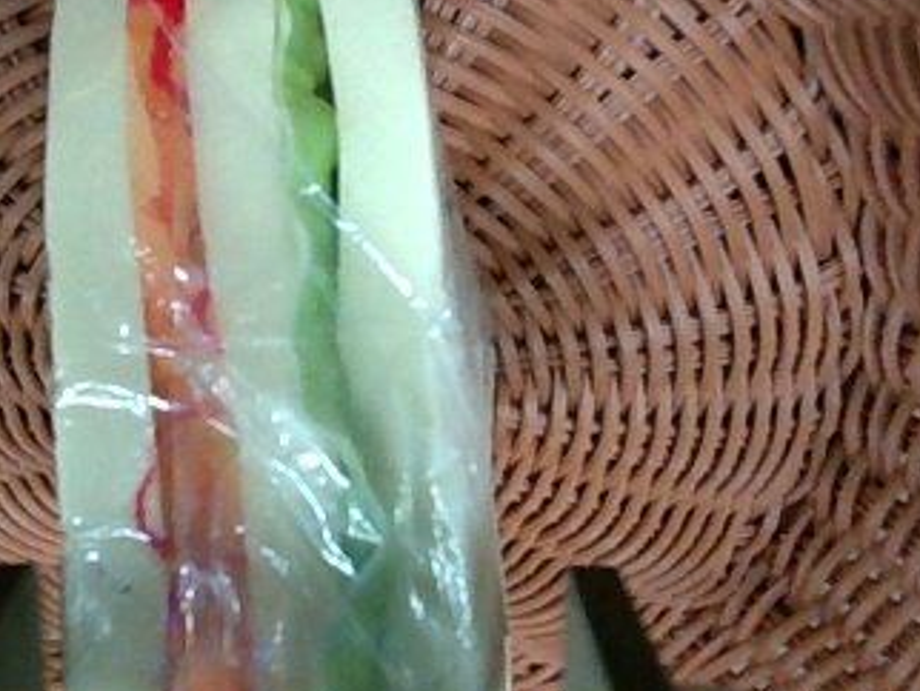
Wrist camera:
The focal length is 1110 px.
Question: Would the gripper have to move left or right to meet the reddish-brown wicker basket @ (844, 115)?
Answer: right

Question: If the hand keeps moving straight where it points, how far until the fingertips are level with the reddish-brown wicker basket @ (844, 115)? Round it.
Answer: 1 in

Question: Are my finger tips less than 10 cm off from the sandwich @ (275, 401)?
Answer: yep

